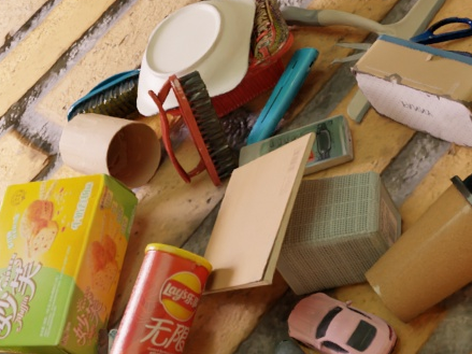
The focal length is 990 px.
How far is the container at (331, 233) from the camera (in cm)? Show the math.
Opposite edges: (284, 235), (400, 234)
Physical size across the view ≈ 11.5 cm
Size in the image = sqrt((400 - 284)^2 + (235 - 234)^2) = 116 px
Depth = focal length * physical size / size in the image = 990 * 11.5 / 116 = 98.1 cm
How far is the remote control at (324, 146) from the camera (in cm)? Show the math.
Opposite edges: (239, 164), (350, 129)
Physical size across the view ≈ 13.1 cm
Size in the image = sqrt((350 - 239)^2 + (164 - 129)^2) = 116 px
Depth = focal length * physical size / size in the image = 990 * 13.1 / 116 = 111.8 cm
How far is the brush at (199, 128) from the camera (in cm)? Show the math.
Opposite edges: (169, 78), (221, 184)
Physical size across the view ≈ 13.6 cm
Size in the image = sqrt((221 - 169)^2 + (184 - 78)^2) = 118 px
Depth = focal length * physical size / size in the image = 990 * 13.6 / 118 = 114.1 cm
